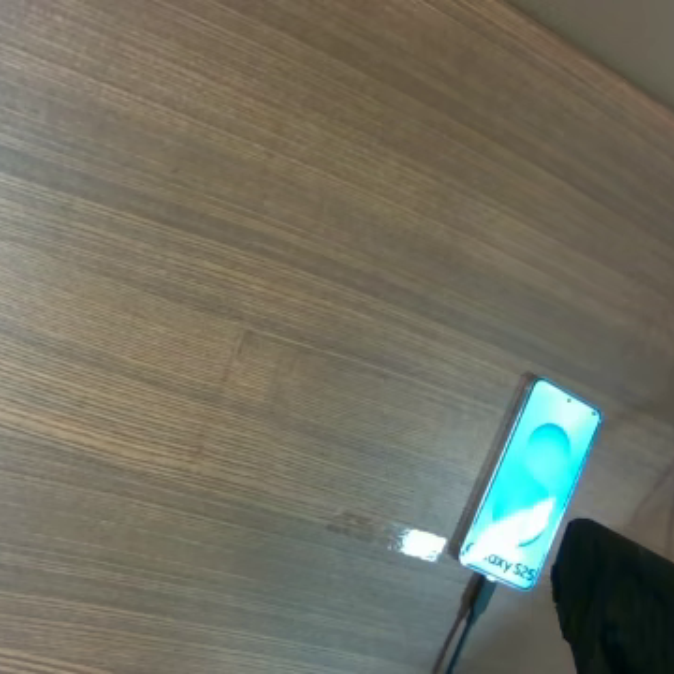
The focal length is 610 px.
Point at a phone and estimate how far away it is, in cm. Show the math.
Position in the image: (556, 422)
Edges: (493, 577), (569, 393)
Size in pixels = √((569 - 493)² + (577 - 393)²) = 199 px
Real size ≈ 14.5 cm
Depth = focal length × real size / size in pixels = 610 × 14.5 / 199 = 44.4 cm
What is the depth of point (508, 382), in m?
0.441
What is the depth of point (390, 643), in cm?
41.9
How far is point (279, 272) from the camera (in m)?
0.387
